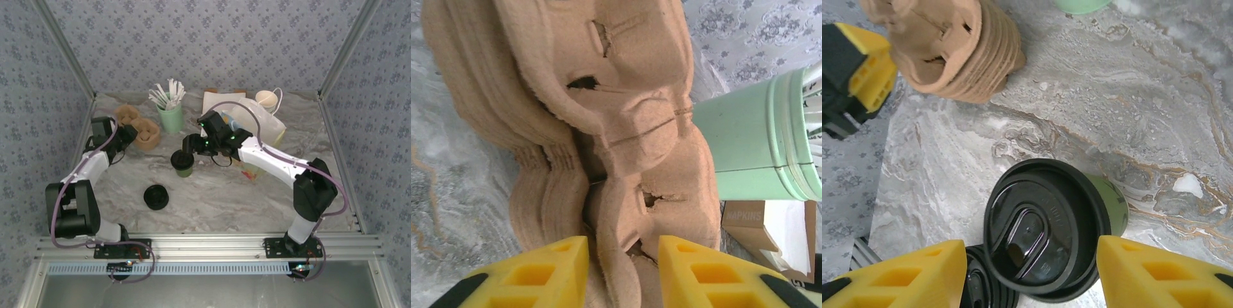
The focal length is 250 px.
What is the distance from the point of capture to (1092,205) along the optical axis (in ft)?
0.451

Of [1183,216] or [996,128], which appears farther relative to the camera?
[996,128]

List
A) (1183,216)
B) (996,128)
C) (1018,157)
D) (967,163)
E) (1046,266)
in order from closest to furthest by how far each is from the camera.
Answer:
(1046,266), (1183,216), (1018,157), (996,128), (967,163)

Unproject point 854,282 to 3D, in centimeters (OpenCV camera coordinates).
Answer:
(-4.4, 3.2, 6.3)

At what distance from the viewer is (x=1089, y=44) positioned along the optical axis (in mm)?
266

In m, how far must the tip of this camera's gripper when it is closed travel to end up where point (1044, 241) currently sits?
0.052

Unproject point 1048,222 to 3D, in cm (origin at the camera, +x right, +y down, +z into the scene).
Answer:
(1.1, 3.9, 14.2)

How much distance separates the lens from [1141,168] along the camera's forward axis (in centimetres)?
22.8

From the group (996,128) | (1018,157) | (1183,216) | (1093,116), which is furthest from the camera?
(996,128)

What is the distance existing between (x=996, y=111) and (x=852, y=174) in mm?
407

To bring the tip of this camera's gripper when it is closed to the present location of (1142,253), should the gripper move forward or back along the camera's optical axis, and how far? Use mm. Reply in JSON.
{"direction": "back", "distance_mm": 19}

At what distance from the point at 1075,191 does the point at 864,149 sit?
1.846ft

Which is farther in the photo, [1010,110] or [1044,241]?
[1010,110]

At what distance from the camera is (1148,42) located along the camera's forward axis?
0.231m

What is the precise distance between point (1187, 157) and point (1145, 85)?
74 mm

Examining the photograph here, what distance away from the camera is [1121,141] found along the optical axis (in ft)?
0.786

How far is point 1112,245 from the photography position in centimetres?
8.1

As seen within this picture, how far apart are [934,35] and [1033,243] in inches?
9.98

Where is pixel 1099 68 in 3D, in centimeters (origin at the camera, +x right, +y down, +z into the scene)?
(7.3, -8.9, 25.7)

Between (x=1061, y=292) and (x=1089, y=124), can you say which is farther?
(x=1089, y=124)

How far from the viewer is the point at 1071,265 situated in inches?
5.15

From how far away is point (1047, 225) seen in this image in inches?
5.59

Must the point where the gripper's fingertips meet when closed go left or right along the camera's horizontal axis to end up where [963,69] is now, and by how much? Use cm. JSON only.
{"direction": "left", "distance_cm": 6.1}

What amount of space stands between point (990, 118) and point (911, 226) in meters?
0.254

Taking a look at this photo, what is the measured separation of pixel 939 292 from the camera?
2.70 inches

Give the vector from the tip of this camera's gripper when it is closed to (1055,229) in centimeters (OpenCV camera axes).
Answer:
(1.4, 0.6, 4.5)

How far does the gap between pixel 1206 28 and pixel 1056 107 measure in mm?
149
